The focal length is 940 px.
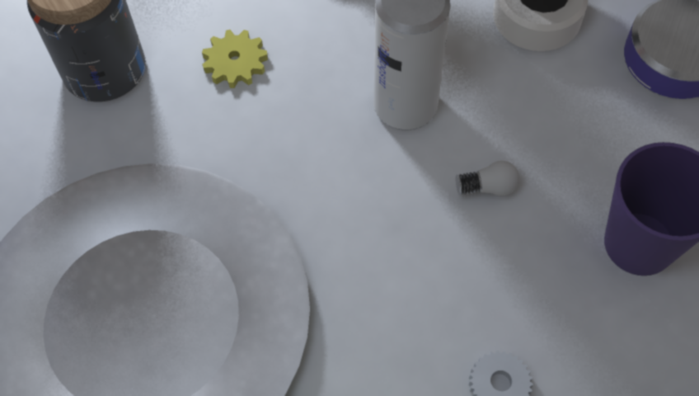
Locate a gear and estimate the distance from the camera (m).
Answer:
[503,368], 0.666 m

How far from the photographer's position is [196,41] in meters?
0.81

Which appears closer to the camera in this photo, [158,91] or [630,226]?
[630,226]

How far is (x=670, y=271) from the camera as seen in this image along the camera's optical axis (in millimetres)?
708

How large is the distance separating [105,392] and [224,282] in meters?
0.12

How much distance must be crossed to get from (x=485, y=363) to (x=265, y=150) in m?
0.24

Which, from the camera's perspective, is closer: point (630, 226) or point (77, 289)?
point (630, 226)

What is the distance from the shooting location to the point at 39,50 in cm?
81.2

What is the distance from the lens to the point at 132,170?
0.74 metres

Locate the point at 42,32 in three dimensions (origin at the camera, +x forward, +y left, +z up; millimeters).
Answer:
(711, 232, 125)

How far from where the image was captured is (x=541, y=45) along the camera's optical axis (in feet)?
2.60

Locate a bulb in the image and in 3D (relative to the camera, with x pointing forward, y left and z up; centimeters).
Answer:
(490, 180), at (72.1, -10.8, 1.4)

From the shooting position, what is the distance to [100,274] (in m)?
0.71

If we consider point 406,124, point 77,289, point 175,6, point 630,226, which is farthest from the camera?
point 175,6

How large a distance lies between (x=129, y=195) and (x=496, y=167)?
0.934 ft

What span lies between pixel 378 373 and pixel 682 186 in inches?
10.15

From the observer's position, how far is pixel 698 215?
67.5 centimetres

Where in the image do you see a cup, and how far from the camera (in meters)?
[658, 205], 0.712 meters

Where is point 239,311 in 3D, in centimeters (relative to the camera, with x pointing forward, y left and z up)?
(69.3, 8.1, -8.3)

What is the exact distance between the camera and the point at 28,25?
82.4cm
